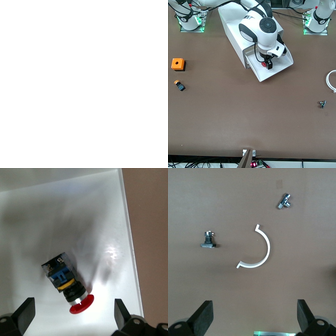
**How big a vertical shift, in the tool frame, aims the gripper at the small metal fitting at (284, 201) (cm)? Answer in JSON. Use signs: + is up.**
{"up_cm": 20.6}

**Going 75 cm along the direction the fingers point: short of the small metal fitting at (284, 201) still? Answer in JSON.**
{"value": false}

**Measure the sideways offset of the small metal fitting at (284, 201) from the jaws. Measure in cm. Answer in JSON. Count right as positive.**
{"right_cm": 8.2}

